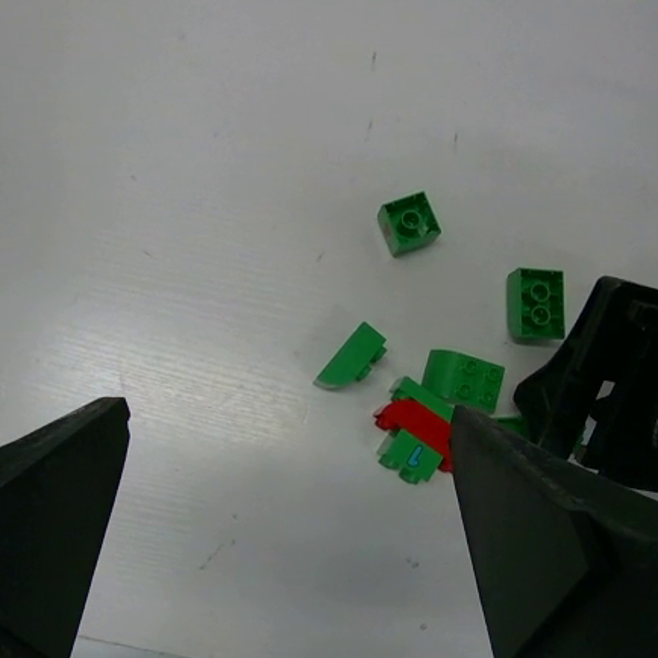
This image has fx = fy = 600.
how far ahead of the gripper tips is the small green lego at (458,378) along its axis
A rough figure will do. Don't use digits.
fifteen centimetres
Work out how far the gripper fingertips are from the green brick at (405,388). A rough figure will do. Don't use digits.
twenty-three centimetres
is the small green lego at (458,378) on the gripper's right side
yes
